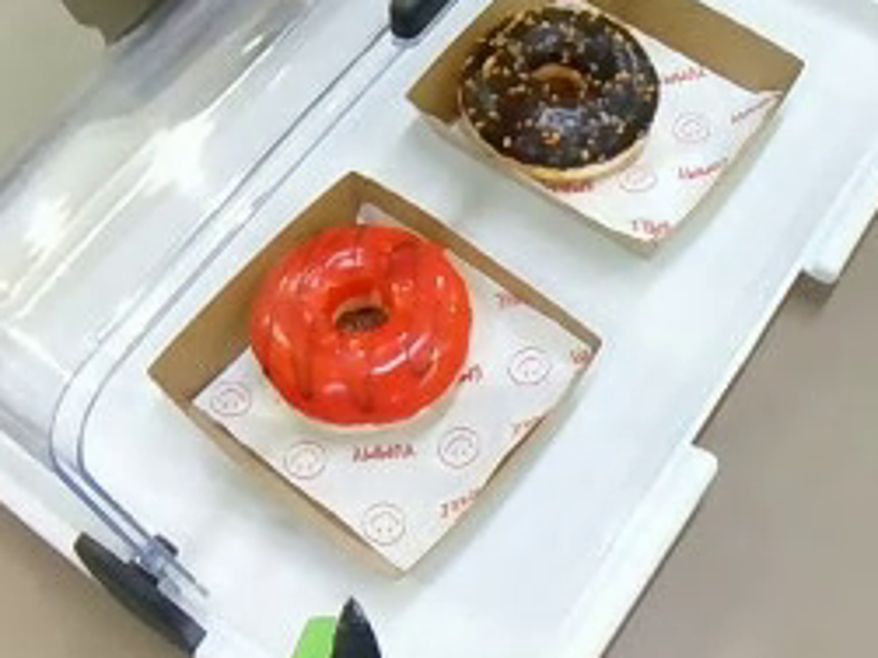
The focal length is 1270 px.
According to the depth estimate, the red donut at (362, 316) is 52.7 cm from the camera.
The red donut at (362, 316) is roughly 8.9 cm across.
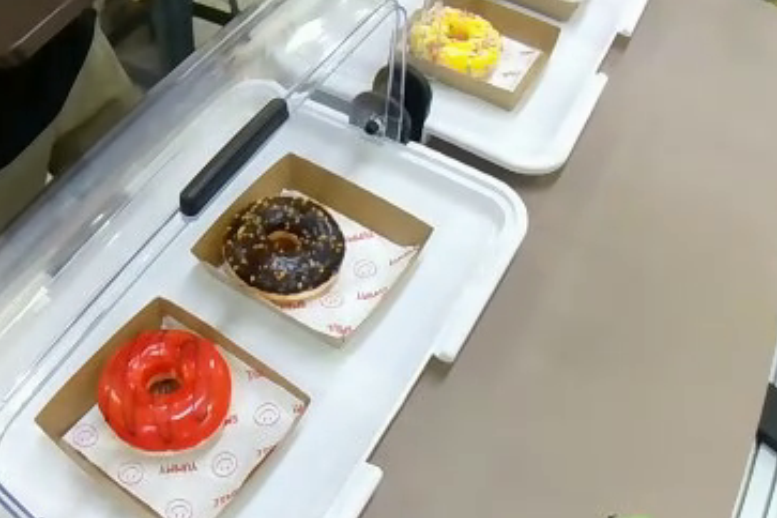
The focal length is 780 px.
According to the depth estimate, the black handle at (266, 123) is 42.0 cm from the camera.
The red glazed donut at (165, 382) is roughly 8.9 cm across.
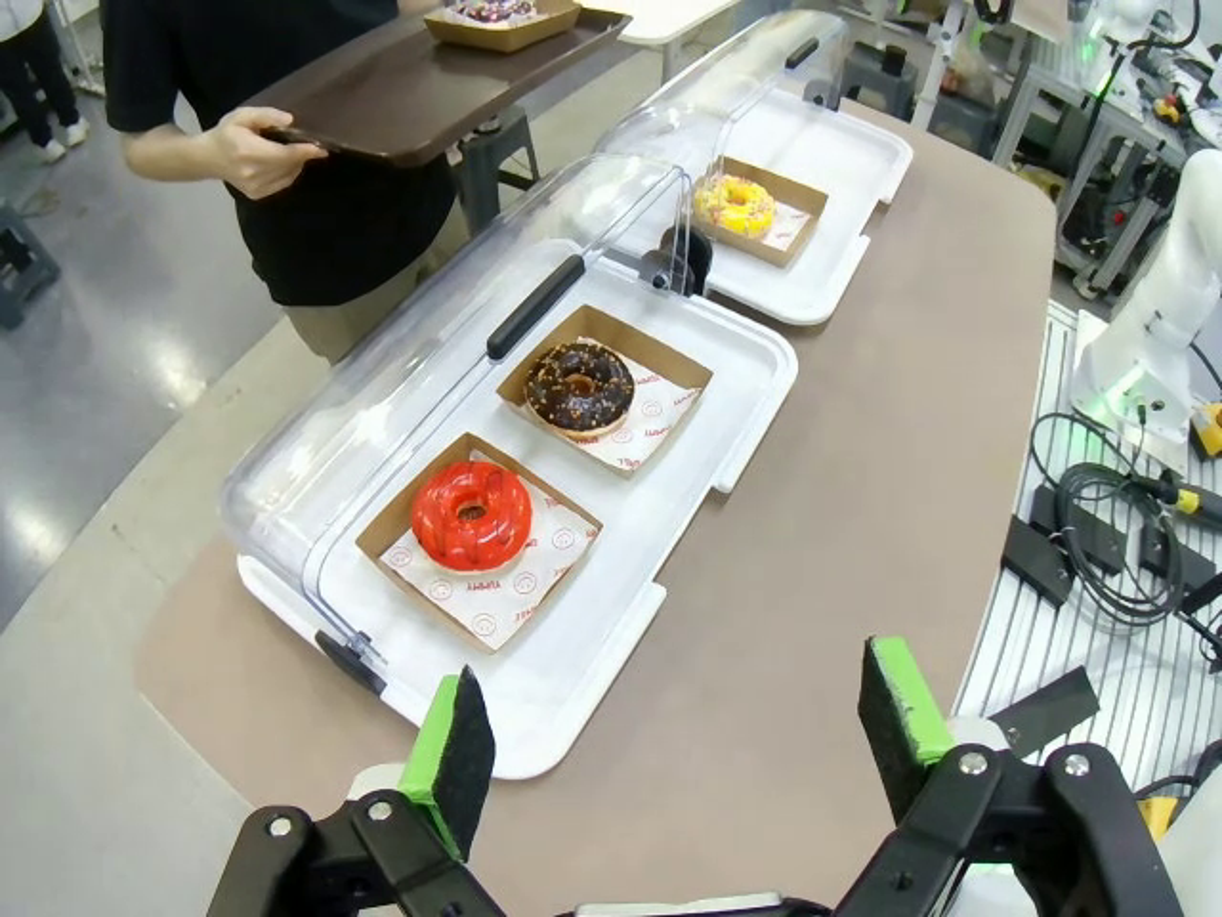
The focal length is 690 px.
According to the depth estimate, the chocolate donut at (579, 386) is 58.4 cm from the camera.
